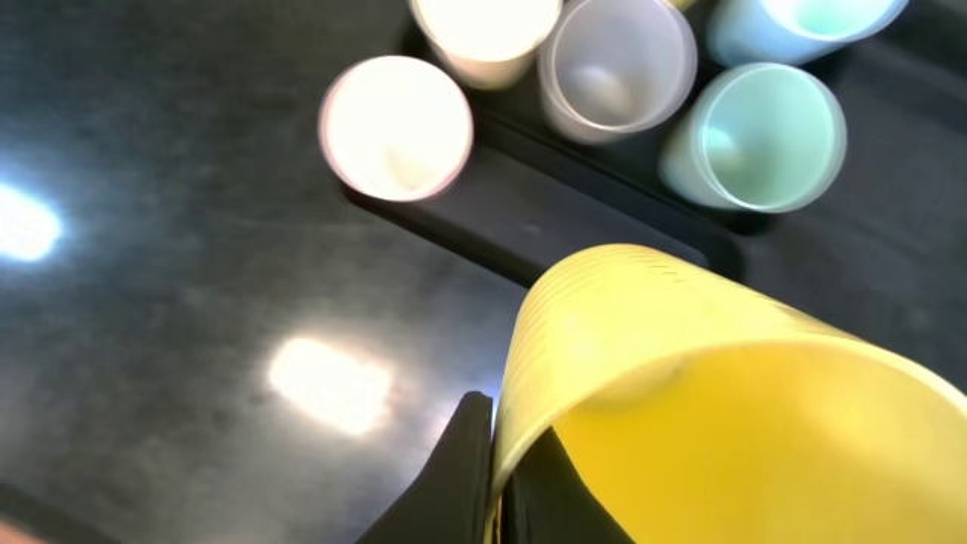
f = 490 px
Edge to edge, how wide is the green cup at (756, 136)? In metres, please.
0.085 metres
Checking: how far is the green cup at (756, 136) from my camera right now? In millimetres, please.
302 millimetres
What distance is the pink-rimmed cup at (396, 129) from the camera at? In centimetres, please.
29.1 centimetres
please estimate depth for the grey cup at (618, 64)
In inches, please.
12.1 inches
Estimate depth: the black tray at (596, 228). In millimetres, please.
351 millimetres
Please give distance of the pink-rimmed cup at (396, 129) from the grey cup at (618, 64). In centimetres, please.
14.6 centimetres
